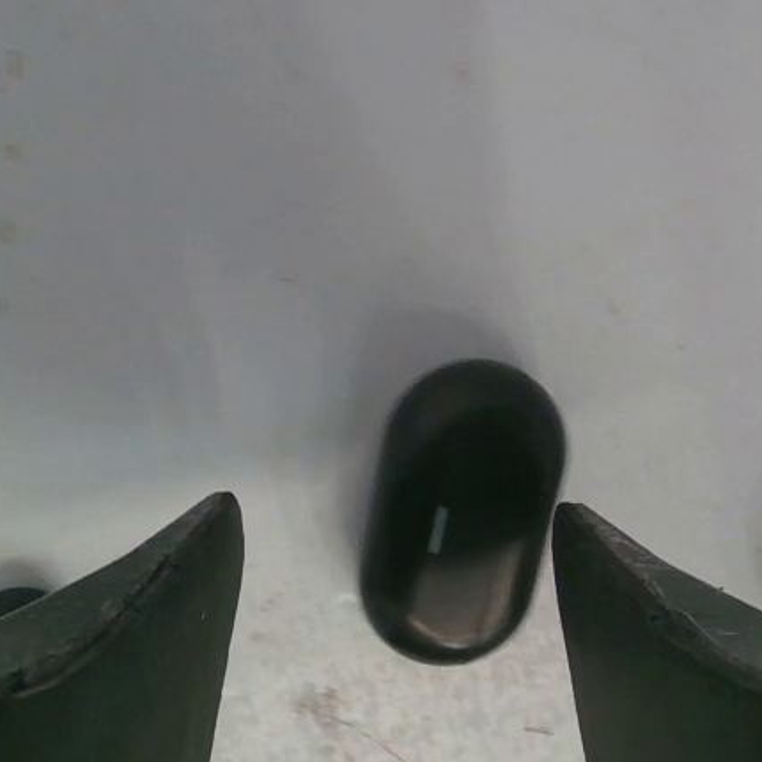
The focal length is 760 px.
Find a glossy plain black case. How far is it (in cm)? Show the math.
Position in the image: (474, 442)
Edges: (423, 660), (495, 362)
Size in the image = sqrt((495 - 423)^2 + (660 - 362)^2) = 307 px
True size ≈ 6.5 cm
Depth = focal length * true size / size in the image = 760 * 6.5 / 307 = 16.1 cm
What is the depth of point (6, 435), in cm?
16.0
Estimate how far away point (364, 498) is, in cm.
17.4
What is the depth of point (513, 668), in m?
0.19
